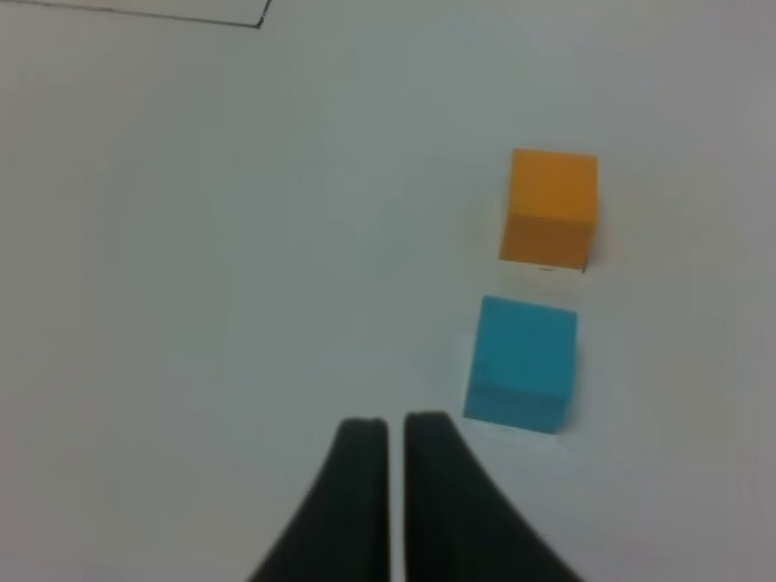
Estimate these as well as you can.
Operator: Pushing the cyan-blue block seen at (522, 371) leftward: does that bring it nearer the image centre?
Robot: Yes.
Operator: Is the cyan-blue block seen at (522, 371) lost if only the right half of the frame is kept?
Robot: No.
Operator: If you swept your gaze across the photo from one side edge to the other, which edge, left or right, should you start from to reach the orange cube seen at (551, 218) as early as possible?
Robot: Right.
